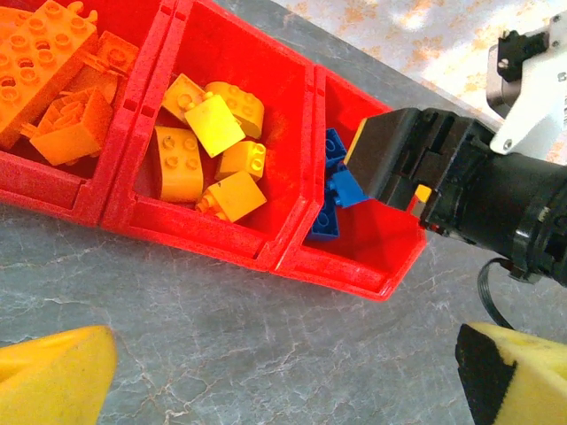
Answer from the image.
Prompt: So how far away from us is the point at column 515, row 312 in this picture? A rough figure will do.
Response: ~475 mm

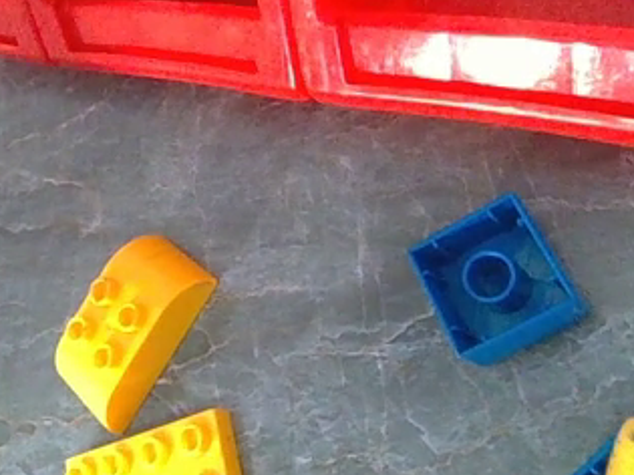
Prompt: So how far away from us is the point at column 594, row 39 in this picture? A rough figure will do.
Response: ~183 mm

